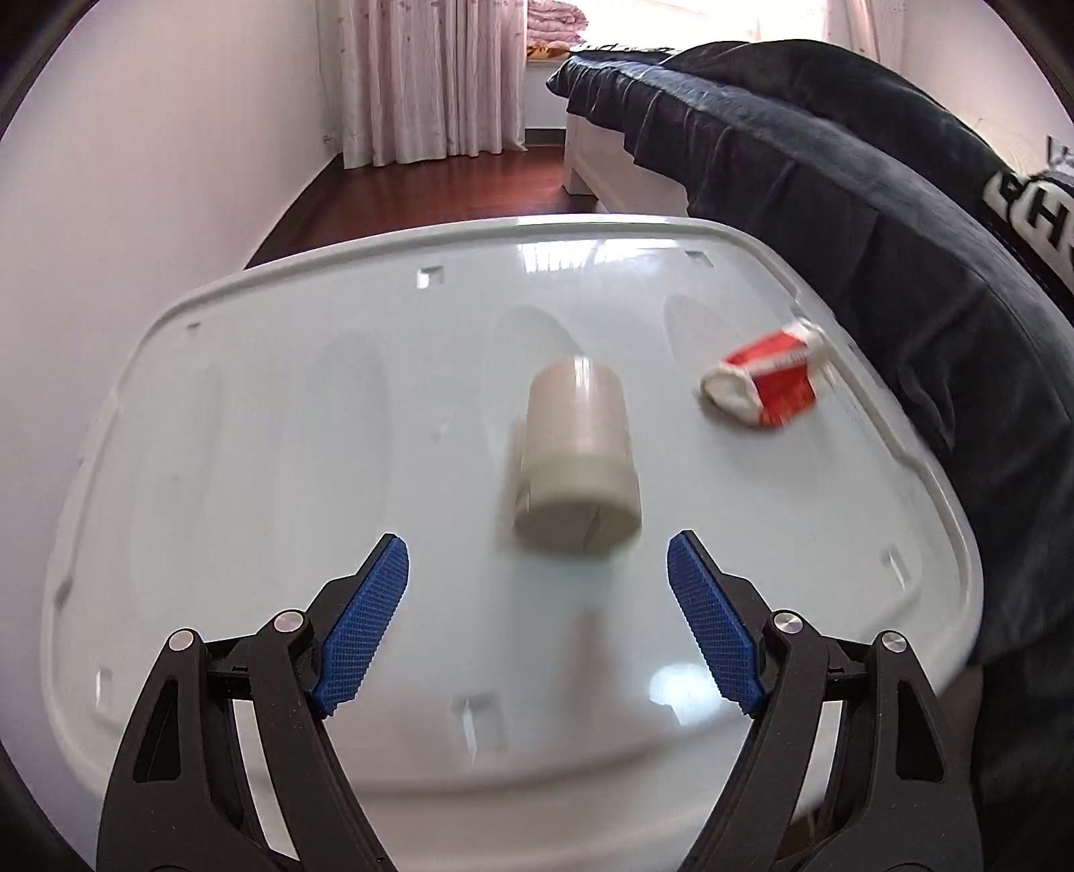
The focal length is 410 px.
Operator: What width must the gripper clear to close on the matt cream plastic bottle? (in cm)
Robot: Maybe 4.4cm.
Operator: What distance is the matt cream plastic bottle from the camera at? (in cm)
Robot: It's roughly 14.4cm from the lens.
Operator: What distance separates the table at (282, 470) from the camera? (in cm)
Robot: That's 18.4cm.
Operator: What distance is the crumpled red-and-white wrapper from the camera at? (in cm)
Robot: That's 20.2cm.
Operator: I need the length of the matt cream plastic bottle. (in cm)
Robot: Probably 8.6cm.
